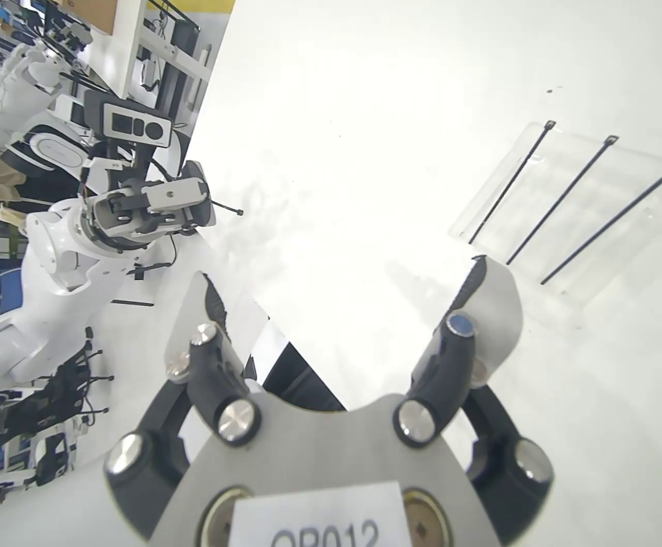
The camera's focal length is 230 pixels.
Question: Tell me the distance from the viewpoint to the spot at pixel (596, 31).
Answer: roughly 141 millimeters

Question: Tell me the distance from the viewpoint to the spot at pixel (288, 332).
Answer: roughly 348 millimeters

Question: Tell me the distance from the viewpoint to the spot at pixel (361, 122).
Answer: roughly 262 millimeters

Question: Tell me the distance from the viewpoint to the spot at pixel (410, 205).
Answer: roughly 232 millimeters

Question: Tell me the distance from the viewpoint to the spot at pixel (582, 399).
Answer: roughly 156 millimeters

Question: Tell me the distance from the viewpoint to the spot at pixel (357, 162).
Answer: roughly 268 millimeters

